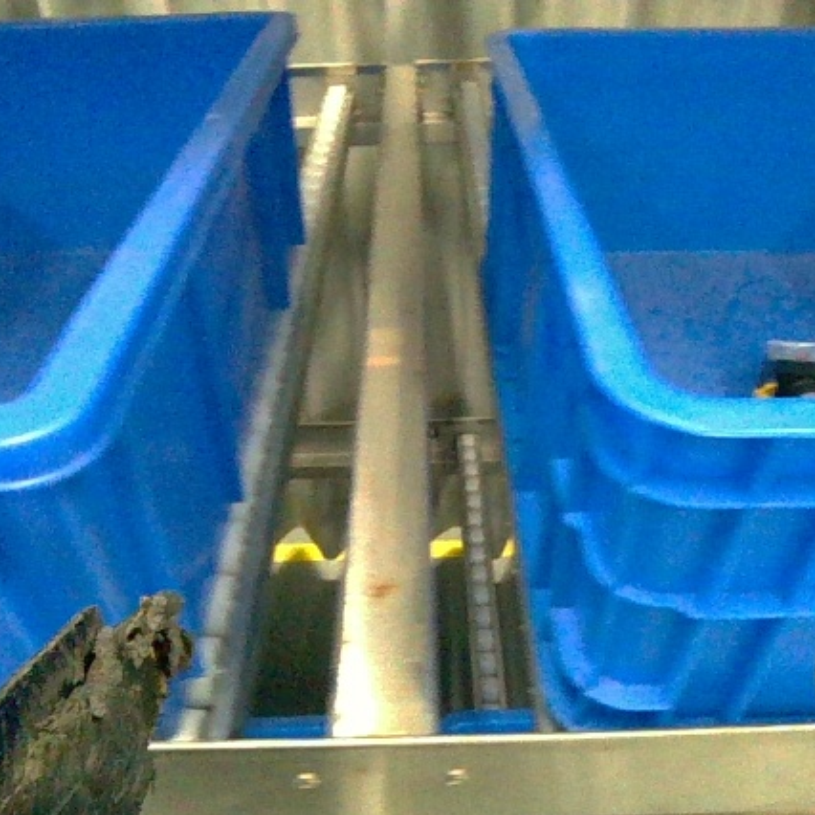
Q: Tool tip moves 20 centimeters along its heading. Still short of the blue bin at 73,463 afterwards? Return JSON.
A: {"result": false}
Q: Can you see if the blue bin at 73,463 is left of the fingertips? Return JSON.
A: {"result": true}
